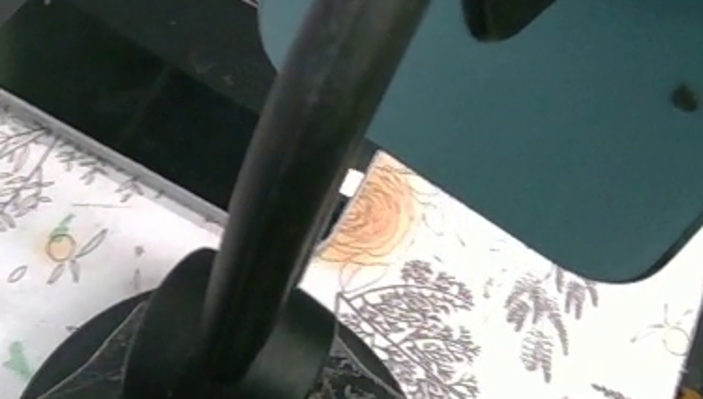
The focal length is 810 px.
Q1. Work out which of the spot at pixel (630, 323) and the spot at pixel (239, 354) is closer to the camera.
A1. The spot at pixel (239, 354).

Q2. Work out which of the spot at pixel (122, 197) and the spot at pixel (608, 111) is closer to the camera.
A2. The spot at pixel (608, 111).

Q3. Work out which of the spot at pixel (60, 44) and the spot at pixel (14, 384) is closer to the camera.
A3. The spot at pixel (14, 384).

